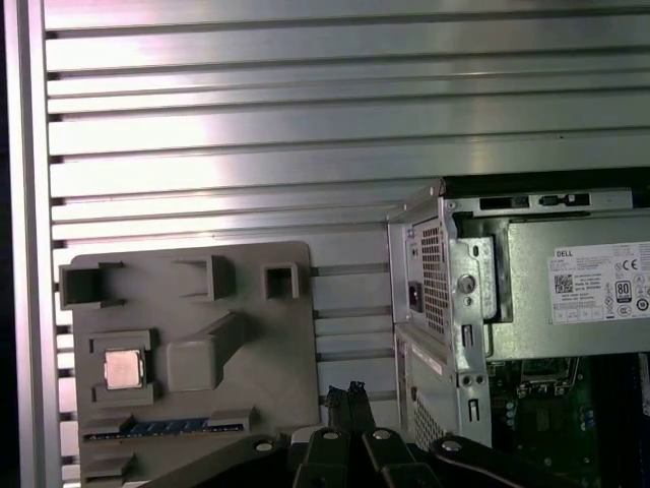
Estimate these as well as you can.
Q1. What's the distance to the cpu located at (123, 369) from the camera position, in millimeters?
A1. 350 millimeters

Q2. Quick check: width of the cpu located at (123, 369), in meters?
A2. 0.034 meters

